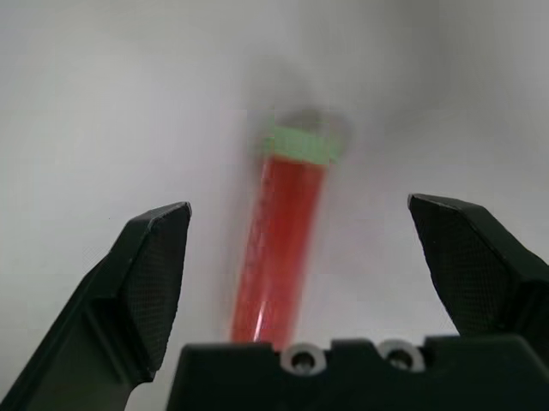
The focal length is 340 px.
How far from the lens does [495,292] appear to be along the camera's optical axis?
0.066 metres

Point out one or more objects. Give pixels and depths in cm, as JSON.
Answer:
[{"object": "red tube", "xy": [280, 248], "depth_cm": 14.0}]

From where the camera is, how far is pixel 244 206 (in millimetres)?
146

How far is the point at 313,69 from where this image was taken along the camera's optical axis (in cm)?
14.3

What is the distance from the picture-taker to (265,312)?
14.1cm

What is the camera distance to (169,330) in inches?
3.18

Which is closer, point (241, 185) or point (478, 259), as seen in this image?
point (478, 259)

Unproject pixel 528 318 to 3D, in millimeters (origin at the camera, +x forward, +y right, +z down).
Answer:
(63, 48, 21)

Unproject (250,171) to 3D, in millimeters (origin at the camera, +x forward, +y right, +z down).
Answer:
(147, -8, -14)

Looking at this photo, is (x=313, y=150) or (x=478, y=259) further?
(x=313, y=150)

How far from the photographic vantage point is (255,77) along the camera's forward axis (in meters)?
0.145

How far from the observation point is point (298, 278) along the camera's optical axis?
0.462 feet

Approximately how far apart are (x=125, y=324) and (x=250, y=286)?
0.276 feet

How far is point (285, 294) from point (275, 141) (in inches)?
2.48

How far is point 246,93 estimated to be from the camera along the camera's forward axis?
5.72 inches

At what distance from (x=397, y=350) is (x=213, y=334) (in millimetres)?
105
